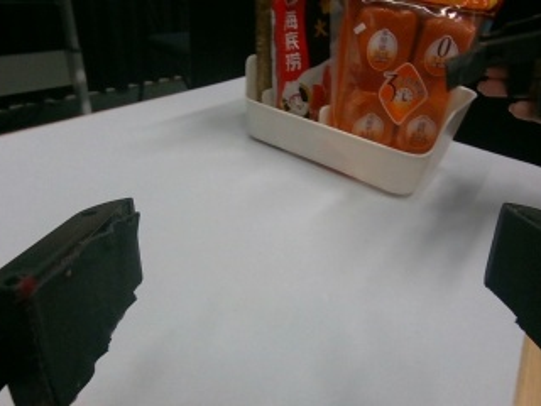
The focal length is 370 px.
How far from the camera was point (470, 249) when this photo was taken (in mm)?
312

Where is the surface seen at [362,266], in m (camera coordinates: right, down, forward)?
(0.071, 0.049, 0.282)

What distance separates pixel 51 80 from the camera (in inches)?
64.78

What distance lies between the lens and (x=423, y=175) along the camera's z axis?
35.4 cm

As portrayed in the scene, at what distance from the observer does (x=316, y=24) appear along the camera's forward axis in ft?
1.26

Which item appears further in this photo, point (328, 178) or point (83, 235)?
point (328, 178)

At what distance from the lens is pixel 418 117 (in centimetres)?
34.3

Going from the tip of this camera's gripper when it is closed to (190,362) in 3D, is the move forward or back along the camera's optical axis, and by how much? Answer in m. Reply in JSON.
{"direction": "forward", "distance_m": 0.090}

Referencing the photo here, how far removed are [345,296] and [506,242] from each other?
0.18 m

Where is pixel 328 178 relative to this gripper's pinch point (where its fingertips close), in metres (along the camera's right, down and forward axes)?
(0.050, -0.034, 0.278)

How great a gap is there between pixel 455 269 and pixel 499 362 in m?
0.08

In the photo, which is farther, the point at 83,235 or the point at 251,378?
the point at 251,378

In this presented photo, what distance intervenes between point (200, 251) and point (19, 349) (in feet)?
0.74

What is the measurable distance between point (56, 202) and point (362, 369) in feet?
0.90

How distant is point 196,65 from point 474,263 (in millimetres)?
1437

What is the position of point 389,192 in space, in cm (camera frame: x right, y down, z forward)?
(12.2, -1.1, 37.1)

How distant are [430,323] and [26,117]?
2266 mm

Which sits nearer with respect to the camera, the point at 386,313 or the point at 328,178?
the point at 386,313

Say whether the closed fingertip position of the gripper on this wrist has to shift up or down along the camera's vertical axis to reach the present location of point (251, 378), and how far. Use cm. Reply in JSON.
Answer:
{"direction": "down", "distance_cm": 8.7}

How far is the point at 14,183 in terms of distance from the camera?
0.33 m

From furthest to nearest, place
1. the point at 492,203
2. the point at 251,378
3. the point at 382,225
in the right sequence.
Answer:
the point at 492,203 > the point at 382,225 > the point at 251,378

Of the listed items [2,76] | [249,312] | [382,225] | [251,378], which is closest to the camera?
[251,378]

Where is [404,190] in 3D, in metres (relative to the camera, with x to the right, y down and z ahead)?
(0.134, -0.013, 0.363)

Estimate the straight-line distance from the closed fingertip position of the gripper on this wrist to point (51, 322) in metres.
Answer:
0.07

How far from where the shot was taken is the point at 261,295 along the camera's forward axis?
248mm

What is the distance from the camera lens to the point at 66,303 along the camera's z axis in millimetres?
62

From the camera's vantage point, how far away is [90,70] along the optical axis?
2.25 meters
